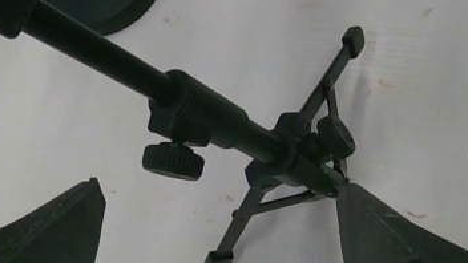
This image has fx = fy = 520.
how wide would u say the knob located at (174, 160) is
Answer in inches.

0.5 inches, roughly.

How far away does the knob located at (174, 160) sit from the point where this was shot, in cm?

That's 18.0 centimeters.

